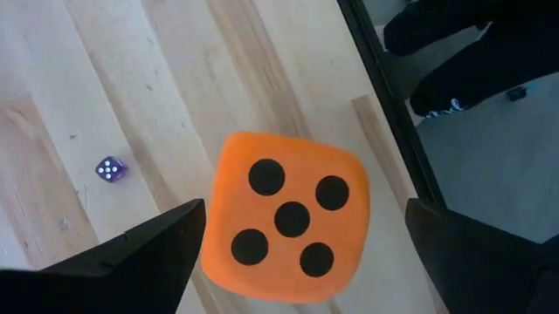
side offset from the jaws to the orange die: 0.7 centimeters left
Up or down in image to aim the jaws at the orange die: Down
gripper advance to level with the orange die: 1.7 centimeters
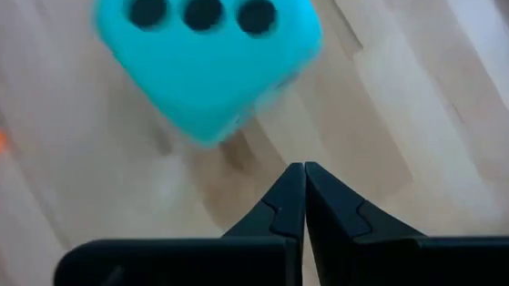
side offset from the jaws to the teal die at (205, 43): 4.2 centimeters left
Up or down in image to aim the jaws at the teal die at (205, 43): Up
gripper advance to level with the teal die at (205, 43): 3.2 centimeters
